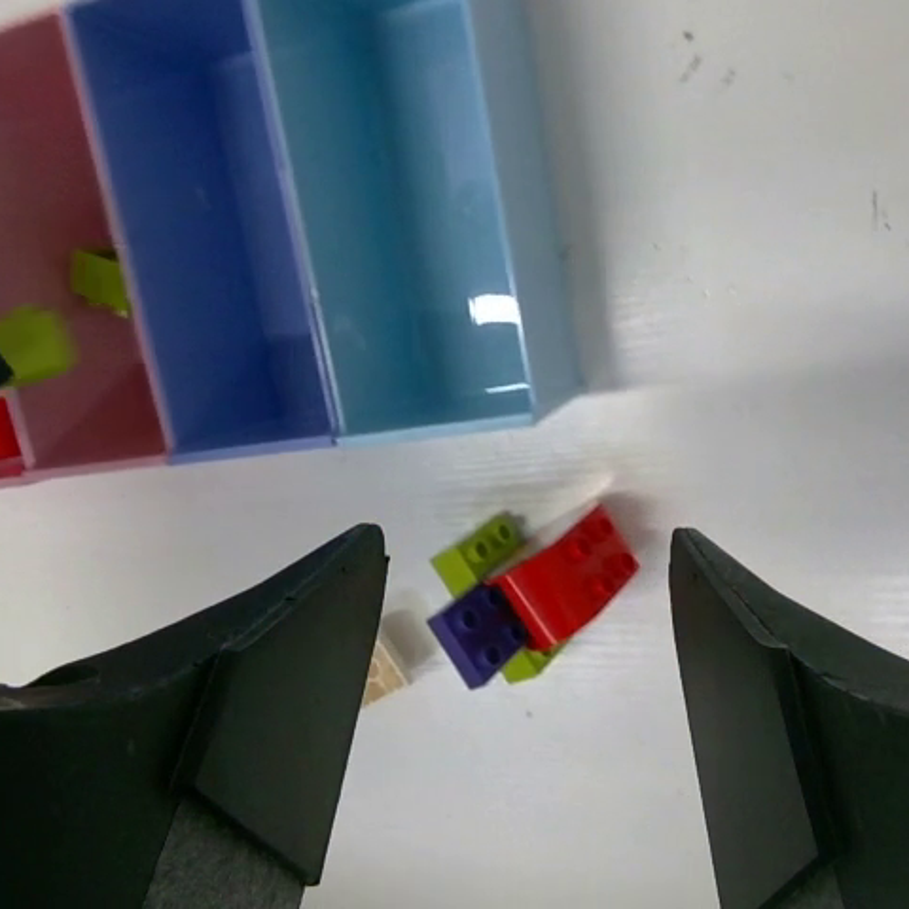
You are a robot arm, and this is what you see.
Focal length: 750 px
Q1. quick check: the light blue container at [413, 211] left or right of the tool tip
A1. left

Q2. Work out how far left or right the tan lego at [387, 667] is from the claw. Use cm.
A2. 7.0 left

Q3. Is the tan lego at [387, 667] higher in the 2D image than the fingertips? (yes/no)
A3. no

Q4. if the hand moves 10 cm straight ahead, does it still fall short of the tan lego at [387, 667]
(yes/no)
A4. no

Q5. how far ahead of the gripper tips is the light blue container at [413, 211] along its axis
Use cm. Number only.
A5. 19.3

